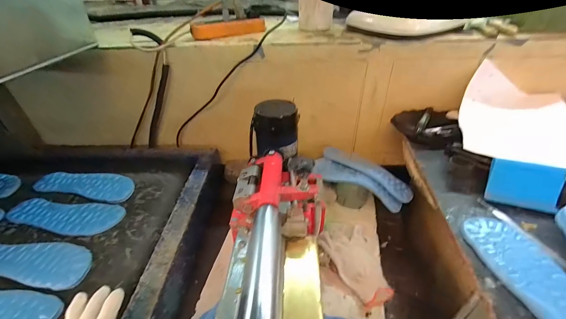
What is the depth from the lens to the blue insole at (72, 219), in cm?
56.2
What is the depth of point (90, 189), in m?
0.644
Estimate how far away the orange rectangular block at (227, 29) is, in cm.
71.7
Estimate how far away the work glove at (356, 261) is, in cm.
56.6
